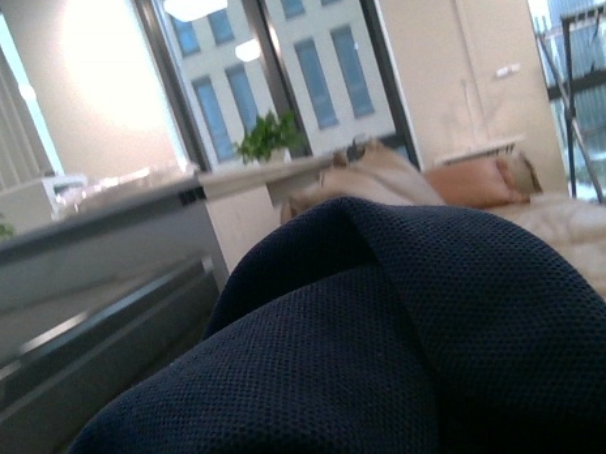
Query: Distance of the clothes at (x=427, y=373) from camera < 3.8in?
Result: yes
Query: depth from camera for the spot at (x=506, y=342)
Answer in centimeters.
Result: The spot at (x=506, y=342) sits about 6.8cm away.
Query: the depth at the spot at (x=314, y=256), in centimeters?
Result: It's 9.4cm away.
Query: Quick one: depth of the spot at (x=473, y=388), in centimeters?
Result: Somewhere near 6.8cm.
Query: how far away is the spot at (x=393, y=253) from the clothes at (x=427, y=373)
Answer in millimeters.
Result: Roughly 18mm.
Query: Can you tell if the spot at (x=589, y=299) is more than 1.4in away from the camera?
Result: yes
